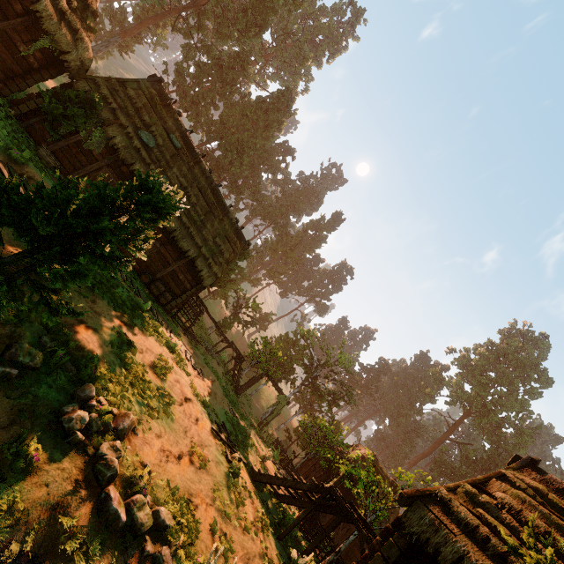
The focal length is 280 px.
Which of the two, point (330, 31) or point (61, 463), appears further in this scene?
point (330, 31)

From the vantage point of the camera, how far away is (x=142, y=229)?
6016 mm

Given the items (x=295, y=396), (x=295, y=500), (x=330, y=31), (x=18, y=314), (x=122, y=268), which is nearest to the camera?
(x=122, y=268)

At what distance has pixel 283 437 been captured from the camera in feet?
158

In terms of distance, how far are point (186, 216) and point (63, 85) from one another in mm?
8118

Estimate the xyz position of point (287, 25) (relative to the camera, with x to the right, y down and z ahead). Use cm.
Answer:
(104, -4683, 5141)

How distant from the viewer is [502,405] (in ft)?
165

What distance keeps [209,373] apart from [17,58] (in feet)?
56.2

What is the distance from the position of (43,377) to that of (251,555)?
6.12m

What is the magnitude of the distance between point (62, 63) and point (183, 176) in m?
7.32

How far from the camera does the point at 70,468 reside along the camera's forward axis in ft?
14.4

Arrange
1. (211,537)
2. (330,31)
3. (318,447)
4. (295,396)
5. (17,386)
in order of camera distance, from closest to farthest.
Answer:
(17,386) < (211,537) < (318,447) < (295,396) < (330,31)

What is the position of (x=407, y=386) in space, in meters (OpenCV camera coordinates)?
(27.55, 22.91, 61.88)

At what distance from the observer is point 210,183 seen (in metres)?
20.8

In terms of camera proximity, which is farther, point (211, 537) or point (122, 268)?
point (211, 537)

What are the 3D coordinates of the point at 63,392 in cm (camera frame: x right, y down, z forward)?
(-400, 202, 515)

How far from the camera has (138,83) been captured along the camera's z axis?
664 inches

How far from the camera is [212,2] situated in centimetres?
3384

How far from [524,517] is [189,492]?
7903mm

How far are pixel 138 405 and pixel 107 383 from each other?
3.41ft

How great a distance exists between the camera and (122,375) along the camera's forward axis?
7137 millimetres

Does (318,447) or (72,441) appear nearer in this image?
(72,441)

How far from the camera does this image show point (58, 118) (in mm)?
12281
